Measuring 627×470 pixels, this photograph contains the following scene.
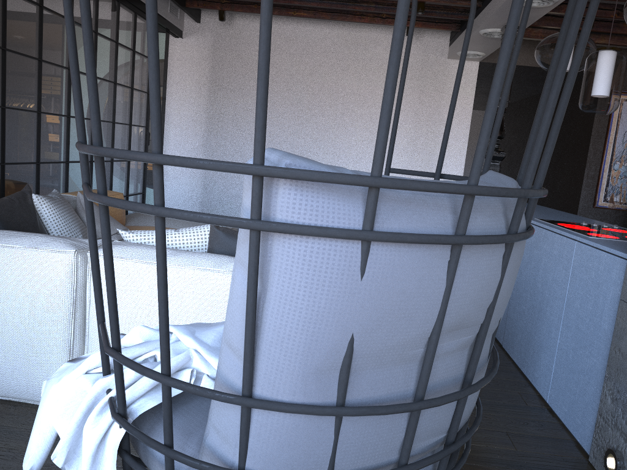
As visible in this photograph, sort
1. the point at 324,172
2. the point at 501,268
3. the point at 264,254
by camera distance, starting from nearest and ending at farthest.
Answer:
1. the point at 324,172
2. the point at 264,254
3. the point at 501,268

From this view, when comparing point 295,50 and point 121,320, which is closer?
point 121,320

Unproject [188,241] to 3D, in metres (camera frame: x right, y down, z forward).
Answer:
(-0.55, 0.01, 2.38)

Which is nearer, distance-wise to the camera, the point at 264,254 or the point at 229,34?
the point at 264,254

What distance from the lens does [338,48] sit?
22.5 ft

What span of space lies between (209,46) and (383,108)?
6.98m

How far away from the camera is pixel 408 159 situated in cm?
701

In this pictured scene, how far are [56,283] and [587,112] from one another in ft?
8.96

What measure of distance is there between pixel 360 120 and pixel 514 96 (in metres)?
4.12

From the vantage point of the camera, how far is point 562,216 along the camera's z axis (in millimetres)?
3648

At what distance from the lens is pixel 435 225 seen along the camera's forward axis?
62 centimetres

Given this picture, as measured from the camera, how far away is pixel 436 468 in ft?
2.72

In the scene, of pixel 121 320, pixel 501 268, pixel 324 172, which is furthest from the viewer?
pixel 121 320

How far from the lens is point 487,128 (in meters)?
0.59

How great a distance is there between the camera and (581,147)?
7.08m

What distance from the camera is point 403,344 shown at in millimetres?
644

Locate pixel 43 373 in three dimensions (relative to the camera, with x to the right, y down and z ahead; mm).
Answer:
(-1054, 526, 2121)

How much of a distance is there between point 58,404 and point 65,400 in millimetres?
12

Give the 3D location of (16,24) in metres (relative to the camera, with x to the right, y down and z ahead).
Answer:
(-2.00, -1.45, 3.66)

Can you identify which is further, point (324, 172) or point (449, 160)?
point (449, 160)

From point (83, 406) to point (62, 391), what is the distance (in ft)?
0.29

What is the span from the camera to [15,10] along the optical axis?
143 inches

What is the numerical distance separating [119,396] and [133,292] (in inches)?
53.7
